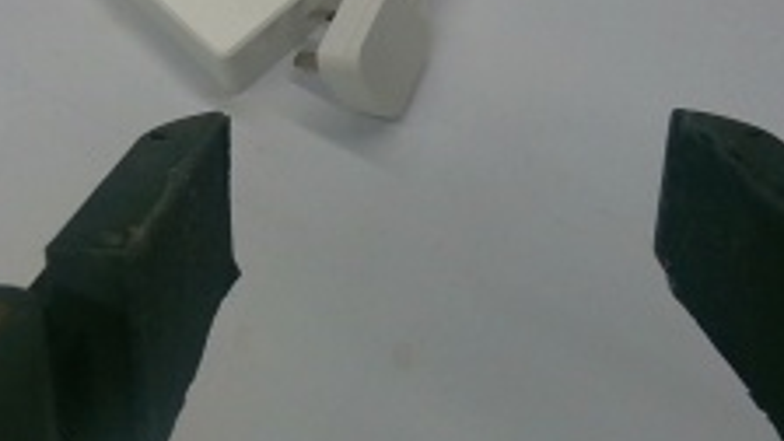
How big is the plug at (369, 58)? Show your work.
Real size ≈ 4.0 cm
Endpoints: (338, 101), (413, 0)
Size in the image = √((413 − 338)² + (101 − 0)²) = 126 px
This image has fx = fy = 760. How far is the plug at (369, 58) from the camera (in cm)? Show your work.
Depth = focal length × real size ÷ size in the image = 760 × 4.0 ÷ 126 = 24.1 cm
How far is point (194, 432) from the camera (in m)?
0.213
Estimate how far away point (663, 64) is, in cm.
26.5
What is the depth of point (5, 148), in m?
0.250
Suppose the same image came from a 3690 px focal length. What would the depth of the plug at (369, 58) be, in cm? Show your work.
Depth = focal length × real size ÷ size in the image = 3690 × 4.0 ÷ 126 = 117.1 cm
